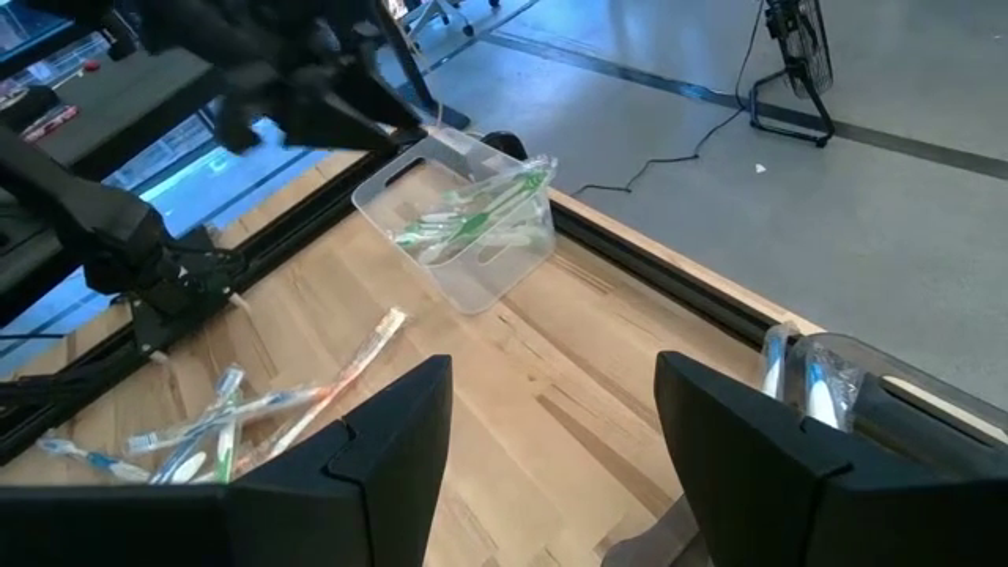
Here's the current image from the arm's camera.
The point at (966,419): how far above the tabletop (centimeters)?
Its height is 6.5 cm.
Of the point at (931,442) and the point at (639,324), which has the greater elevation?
The point at (931,442) is higher.
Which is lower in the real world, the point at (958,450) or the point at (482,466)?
It's the point at (482,466).
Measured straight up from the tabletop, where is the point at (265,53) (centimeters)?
Its height is 26.0 cm.
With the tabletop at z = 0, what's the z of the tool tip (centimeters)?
I'd estimate 26.4 cm.
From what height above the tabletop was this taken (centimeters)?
It's 35.7 cm up.
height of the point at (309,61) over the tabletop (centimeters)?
It's 24.3 cm up.
